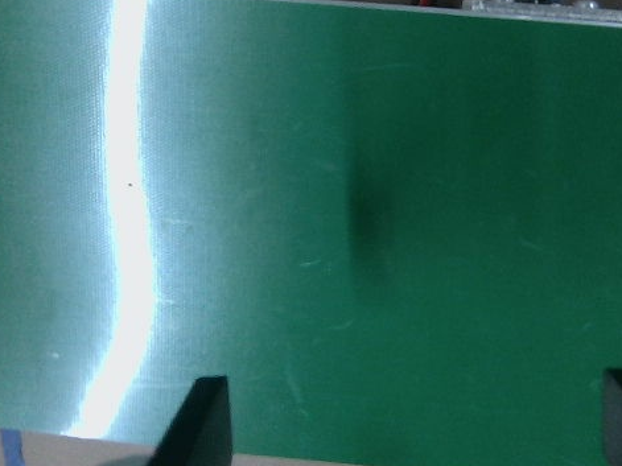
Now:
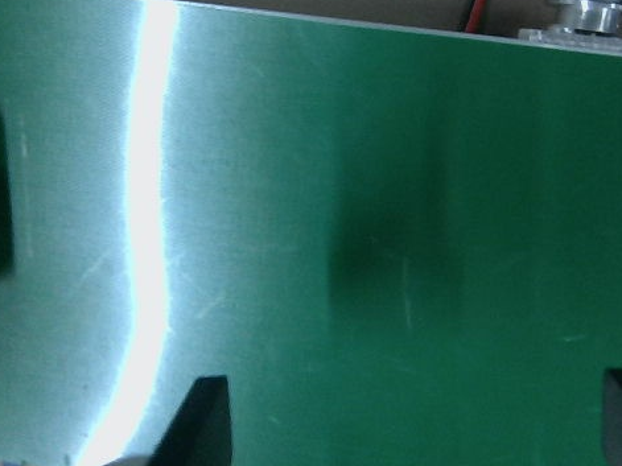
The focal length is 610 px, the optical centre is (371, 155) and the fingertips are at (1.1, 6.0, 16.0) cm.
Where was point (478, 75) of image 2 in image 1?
[426, 45]
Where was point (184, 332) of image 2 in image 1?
[174, 302]
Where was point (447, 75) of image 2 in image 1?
[399, 46]
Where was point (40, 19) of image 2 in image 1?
[8, 10]
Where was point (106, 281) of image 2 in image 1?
[88, 258]
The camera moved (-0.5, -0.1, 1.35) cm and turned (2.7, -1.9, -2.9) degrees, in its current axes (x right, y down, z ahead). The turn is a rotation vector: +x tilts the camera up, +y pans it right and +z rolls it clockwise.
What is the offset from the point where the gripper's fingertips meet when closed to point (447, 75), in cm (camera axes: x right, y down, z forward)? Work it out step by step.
In image 1: (399, 46)
Lens distortion: small
With the camera's turn undone = (399, 46) rotated by (-2.7, 1.9, 2.9) degrees = (424, 77)
Disparity in x = 424 − 447 = -23 px
Pixels from centre = 424 − 371 = 53 px
Depth = (focal length × move right − pixels from centre × move ahead) ÷ disparity = (610 × (-0.5) − 53 × 1.35) ÷ (-23) = (-305 − 71.55) ÷ (-23) = -376.55 ÷ (-23) = 16.4 cm
Right of the camera = (x − centre x) × depth ÷ focal length = (447 − 371) × 16.4 ÷ 610 = 2.0 cm
Down from the camera = (y − centre y) × depth ÷ focal length = (75 − 155) × 16.4 ÷ 610 = -2.2 cm
Offset = (right, down, depth) − fingertips = (2.0, -2.2, 16.4) − (1.1, 6.0, 16.0) = (0.9, -8.2, 0.4) cm
Would closing now pinch that exact spot? no
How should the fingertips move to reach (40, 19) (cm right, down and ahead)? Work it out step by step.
In image 1: (8, 10)
Lens distortion: small
With the camera's turn undone = (8, 10) rotated by (-2.7, 1.9, 2.9) degrees = (45, 25)
Disparity in y = 25 − 19 = 6 px, too small to triangulate
Depth by eye ≈ 17.3 cm
Right of the camera = (x − centre x) × depth ÷ focal length = (40 − 371) × 17.3 ÷ 610 = -9.4 cm
Down from the camera = (y − centre y) × depth ÷ focal length = (19 − 155) × 17.3 ÷ 610 = -3.9 cm
Offset = (right, down, depth) − fingertips = (-9.4, -3.9, 17.3) − (1.1, 6.0, 16.0) = (-10.5, -9.9, 1.3) cm
Would closing now pinch that exact spot? no
